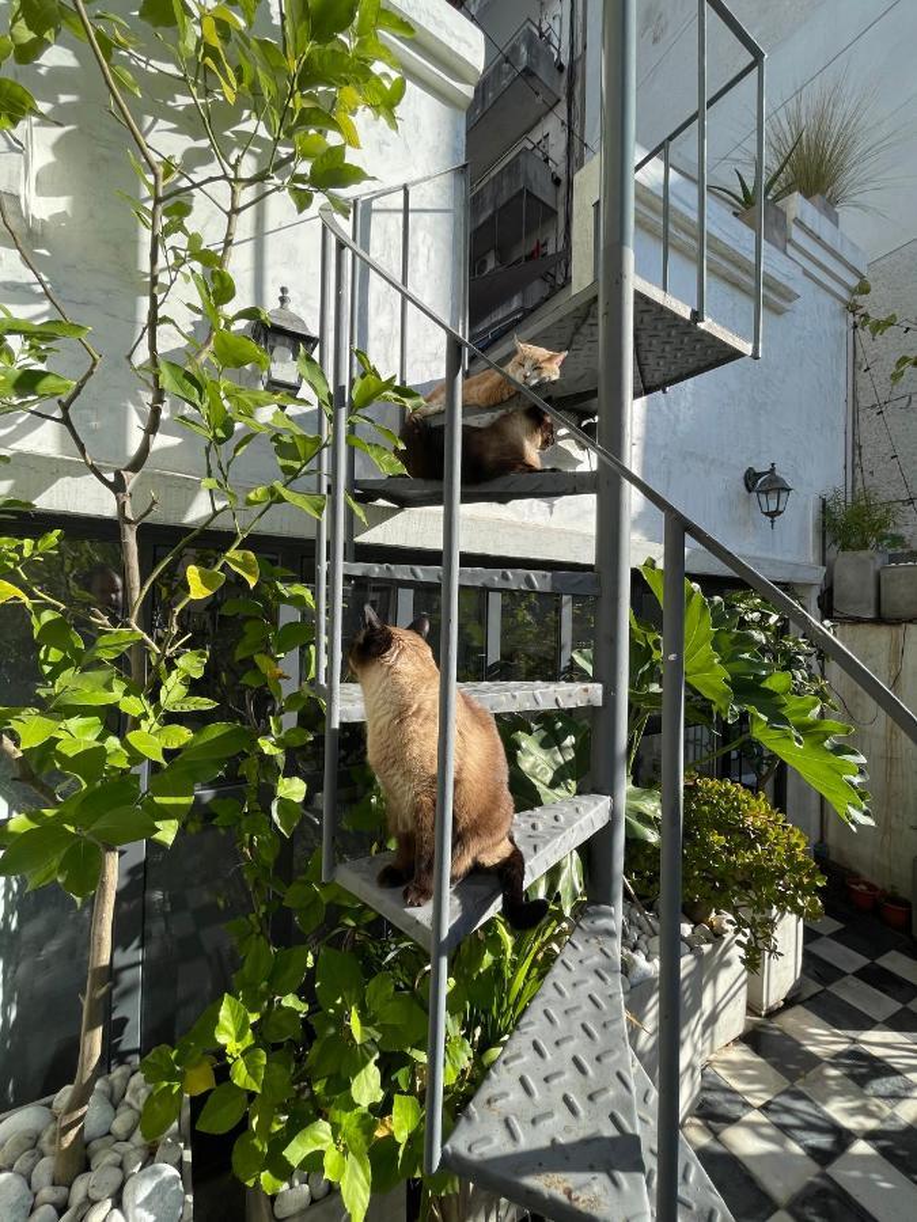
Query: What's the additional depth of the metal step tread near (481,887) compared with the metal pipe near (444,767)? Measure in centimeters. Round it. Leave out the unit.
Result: 12
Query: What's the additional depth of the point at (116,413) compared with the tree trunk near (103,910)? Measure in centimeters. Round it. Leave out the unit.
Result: 20
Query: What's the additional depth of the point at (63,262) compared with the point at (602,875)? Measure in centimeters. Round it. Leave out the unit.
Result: 26
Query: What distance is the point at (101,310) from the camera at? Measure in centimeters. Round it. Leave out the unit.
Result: 125
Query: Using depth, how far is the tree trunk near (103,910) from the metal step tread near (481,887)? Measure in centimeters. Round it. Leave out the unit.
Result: 69
